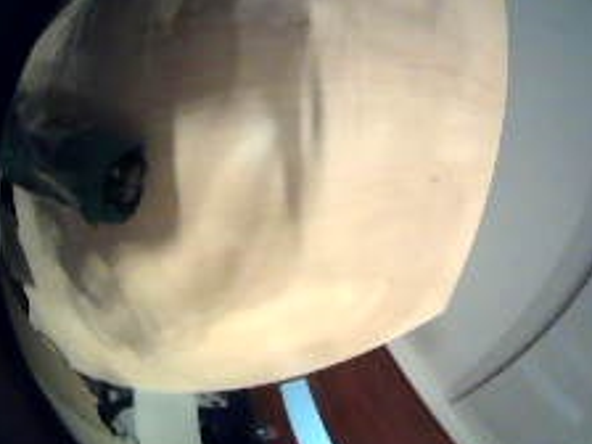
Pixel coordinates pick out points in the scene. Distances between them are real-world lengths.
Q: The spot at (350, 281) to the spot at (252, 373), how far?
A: 11.5 centimetres
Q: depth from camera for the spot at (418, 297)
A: 13.6 centimetres
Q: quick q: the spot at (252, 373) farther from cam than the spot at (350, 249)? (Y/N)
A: Y
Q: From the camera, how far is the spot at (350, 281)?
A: 10.5 centimetres
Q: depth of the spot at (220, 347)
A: 11.3 centimetres
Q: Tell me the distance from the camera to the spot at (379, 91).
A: 6.0 centimetres
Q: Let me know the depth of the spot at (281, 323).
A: 11.1 centimetres
